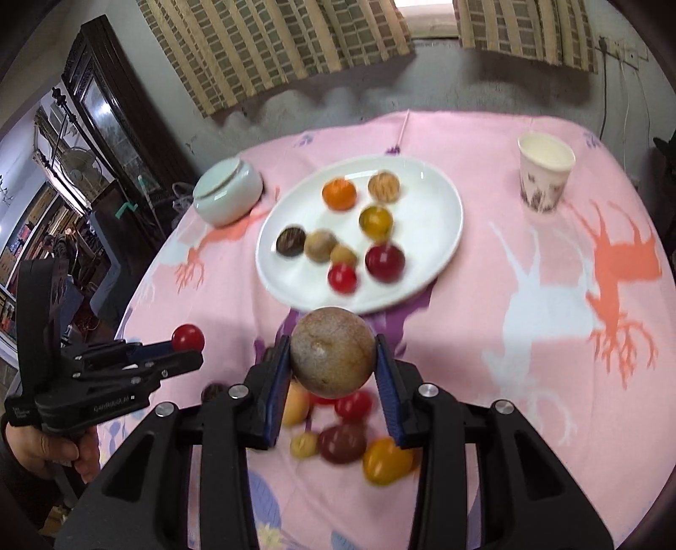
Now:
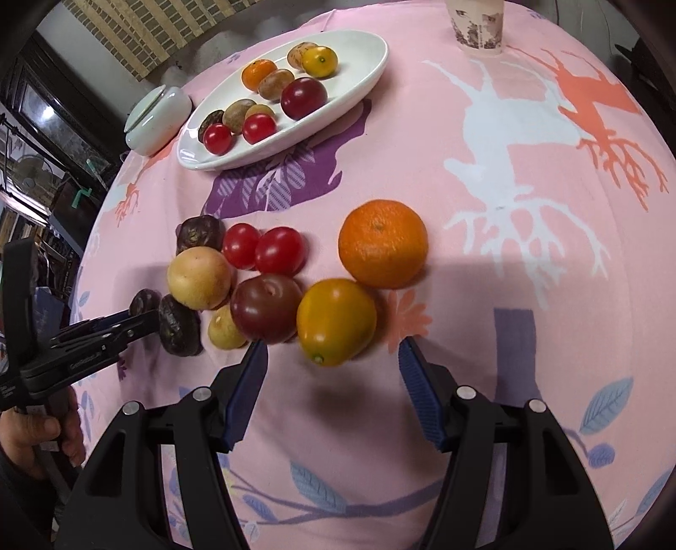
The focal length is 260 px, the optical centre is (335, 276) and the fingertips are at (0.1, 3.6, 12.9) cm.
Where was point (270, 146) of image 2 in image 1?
[351, 304]
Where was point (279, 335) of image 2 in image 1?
[345, 462]
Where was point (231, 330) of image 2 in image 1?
[310, 451]
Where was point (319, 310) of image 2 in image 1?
[379, 456]
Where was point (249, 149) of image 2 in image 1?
[331, 299]
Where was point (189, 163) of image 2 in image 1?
[267, 280]
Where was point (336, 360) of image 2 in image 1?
[385, 483]
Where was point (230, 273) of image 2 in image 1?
[309, 403]
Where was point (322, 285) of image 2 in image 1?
[384, 444]
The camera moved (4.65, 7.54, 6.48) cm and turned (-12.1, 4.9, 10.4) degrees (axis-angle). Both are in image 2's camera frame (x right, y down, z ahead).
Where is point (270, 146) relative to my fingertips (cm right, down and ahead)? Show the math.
In image 1: (351, 304)
Lens distortion: too large to triangulate
Depth ≈ 16.8 cm
Right of the camera ≈ -4.7 cm
Down from the camera ≈ -9.5 cm
From the fingertips = (right, down, depth) - fingertips = (-4.7, -9.5, 16.8) - (0.1, 3.6, 12.9) = (-4.8, -13.1, 3.9) cm
If I closed now, would that point be between the fingertips? no
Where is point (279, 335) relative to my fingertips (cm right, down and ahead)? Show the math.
In image 1: (345, 462)
Lens distortion: too large to triangulate
Depth ≈ 12.9 cm
Right of the camera = (x - centre x) × depth / focal length = (279 - 335) × 12.9 / 260 = -2.8 cm
Down from the camera = (y - centre y) × depth / focal length = (335 - 276) × 12.9 / 260 = 2.9 cm
From the fingertips = (right, down, depth) - fingertips = (-2.8, 2.9, 12.9) - (0.1, 3.6, 12.9) = (-2.9, -0.7, 0.0) cm
If I closed now, would that point be between the fingertips? maybe
